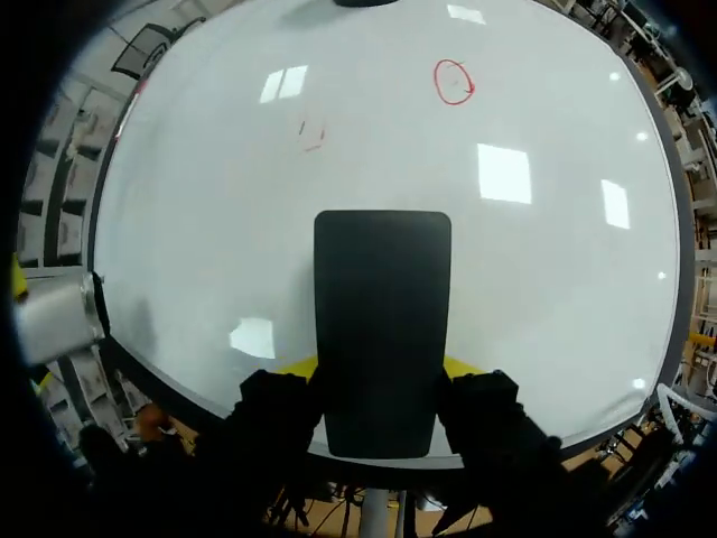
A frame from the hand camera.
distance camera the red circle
12.6 centimeters
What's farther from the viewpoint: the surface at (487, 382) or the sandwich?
no sandwich in this image
